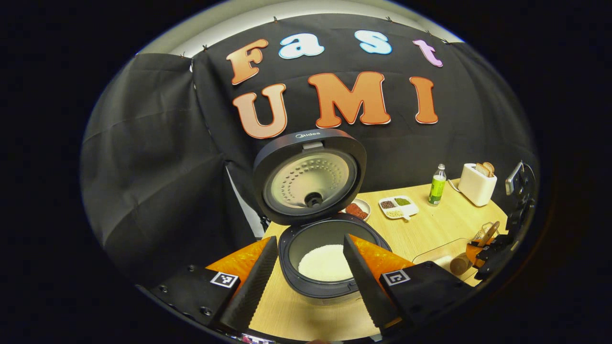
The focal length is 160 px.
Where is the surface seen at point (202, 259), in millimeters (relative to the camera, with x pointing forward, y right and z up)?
(547, -545, -501)

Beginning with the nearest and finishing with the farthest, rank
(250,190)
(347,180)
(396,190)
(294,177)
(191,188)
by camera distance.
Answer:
1. (294,177)
2. (347,180)
3. (191,188)
4. (396,190)
5. (250,190)

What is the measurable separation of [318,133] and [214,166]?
0.83 m

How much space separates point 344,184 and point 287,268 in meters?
0.24

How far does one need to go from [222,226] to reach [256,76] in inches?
39.71

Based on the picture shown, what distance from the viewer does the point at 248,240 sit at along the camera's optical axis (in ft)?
3.52

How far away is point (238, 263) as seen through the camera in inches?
3.41

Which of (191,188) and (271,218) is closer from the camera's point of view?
(271,218)

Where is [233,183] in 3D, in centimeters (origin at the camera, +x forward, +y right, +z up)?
(100.9, -52.0, -6.3)

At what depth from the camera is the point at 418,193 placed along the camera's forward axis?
0.60 meters

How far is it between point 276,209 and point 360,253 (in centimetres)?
25.2

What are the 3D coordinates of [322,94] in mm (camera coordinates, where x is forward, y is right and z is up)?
(599, 78, 415)

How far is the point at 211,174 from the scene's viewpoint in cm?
78.1

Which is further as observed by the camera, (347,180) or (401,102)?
(401,102)

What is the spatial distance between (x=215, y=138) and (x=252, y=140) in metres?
0.26

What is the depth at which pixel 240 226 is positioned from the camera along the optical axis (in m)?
1.01

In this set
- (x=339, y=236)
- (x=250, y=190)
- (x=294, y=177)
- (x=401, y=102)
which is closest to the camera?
(x=294, y=177)

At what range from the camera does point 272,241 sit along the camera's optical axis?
0.426ft

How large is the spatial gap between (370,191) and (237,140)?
85.6cm

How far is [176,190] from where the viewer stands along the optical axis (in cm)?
50.1

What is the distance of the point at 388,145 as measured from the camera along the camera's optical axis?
64.0 cm

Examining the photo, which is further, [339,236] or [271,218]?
[339,236]

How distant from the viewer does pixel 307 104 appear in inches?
25.29
